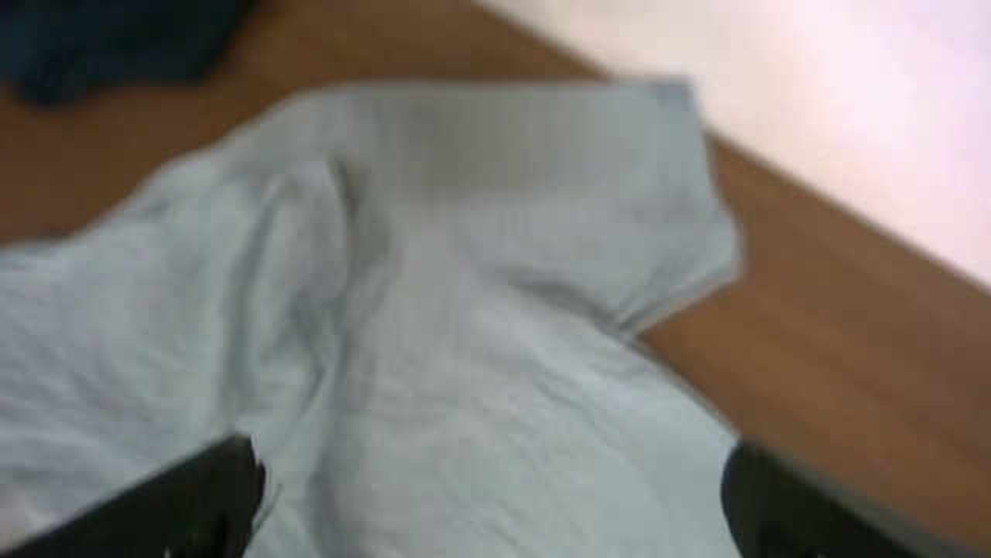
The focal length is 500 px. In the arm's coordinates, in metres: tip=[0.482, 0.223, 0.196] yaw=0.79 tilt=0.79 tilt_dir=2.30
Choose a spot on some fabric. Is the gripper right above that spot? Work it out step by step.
Fabric: at (366, 292)
Spot straight below the gripper: (471, 465)
Offset right in the picture ≈ -0.067 m
Offset up in the picture ≈ 0.100 m
Picture right, in the arm's axes = (cos(yaw), sin(yaw)) = (cos(0.79), sin(0.79)) = (0.704, 0.710)
Picture up, in the arm's axes = (-sin(yaw), cos(yaw)) = (-0.710, 0.704)
Move = offset right * picture right + offset up * picture up = -0.067 * (0.704, 0.710) + 0.100 * (-0.710, 0.704) = (-0.118, 0.023) m
Target = tip + move = (0.482, 0.223) + (-0.118, 0.023) = (0.364, 0.246) m
Length of the move = sqrt((-0.118)^2 + 0.023^2) = 0.120 m
Lined up (within 0.02 m)? 0.120 >= 0.02, so no
